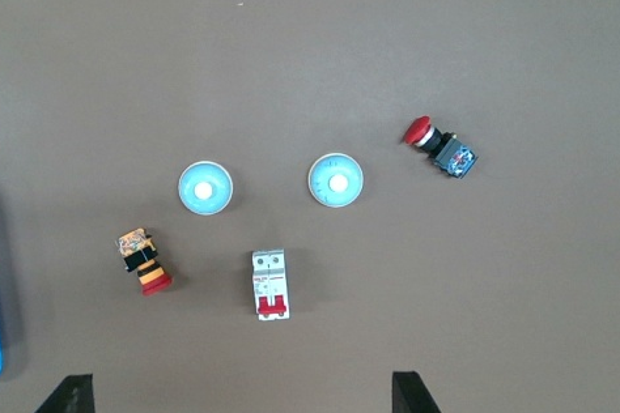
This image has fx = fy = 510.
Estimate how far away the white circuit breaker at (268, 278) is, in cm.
57.0
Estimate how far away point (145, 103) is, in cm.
60.1
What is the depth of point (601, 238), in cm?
60.8
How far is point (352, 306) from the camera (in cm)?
62.5
